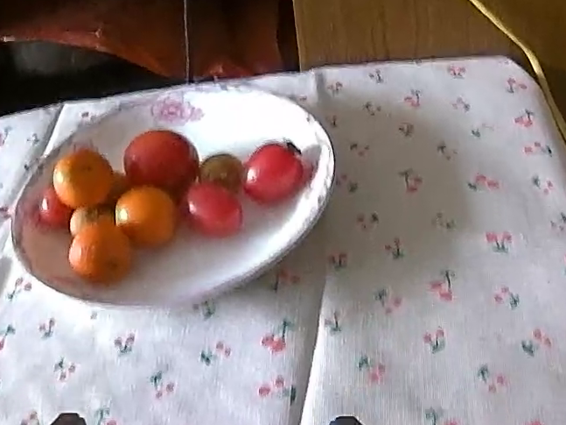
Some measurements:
Rotating the image by a half turn, which half holds the cherry-print cloth seen at x=449, y=308, right or left? Format: JSON -> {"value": "left"}
A tally swapped the sizes of the two items. Which item, the white floral plate seen at x=225, y=118 or the oval red tomato seen at x=215, y=213, did it record as the large one? Format: JSON -> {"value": "the oval red tomato"}
To centre the cherry-print cloth seen at x=449, y=308 in the frame, would a left or right pan of the camera help? Format: JSON -> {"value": "right"}
If a slot were just wide enough for the oval red tomato seen at x=215, y=213 to pass through, could the white floral plate seen at x=225, y=118 pass through it too? Format: JSON -> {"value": "no"}
